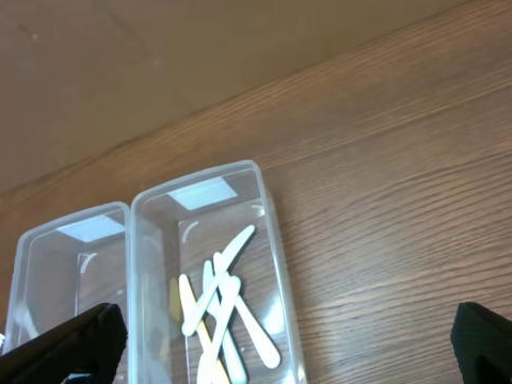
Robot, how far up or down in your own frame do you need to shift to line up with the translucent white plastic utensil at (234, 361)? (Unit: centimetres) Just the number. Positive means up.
-31.1

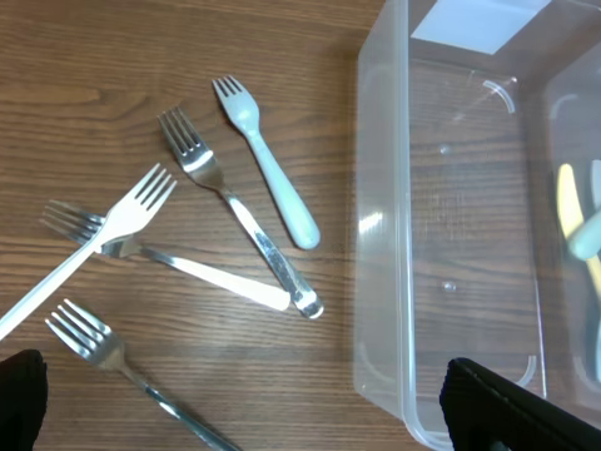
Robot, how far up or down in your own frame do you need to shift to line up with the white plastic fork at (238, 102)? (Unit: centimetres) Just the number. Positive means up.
1.8

